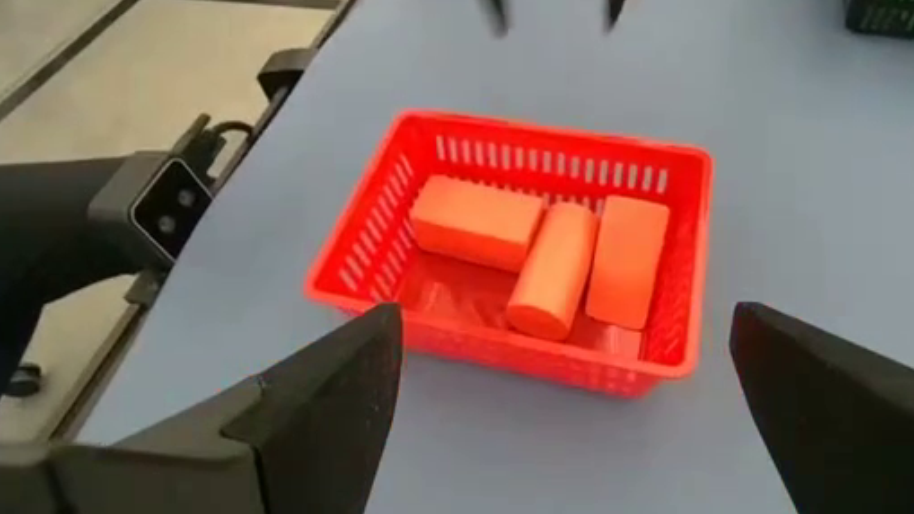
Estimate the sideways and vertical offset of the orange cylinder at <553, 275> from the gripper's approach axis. right 0.8 centimeters, down 5.2 centimeters
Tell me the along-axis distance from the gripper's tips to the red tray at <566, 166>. approximately 17.2 centimeters
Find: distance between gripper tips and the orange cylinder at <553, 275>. approximately 14.0 centimeters
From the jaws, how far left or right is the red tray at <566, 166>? right 1.6 centimeters
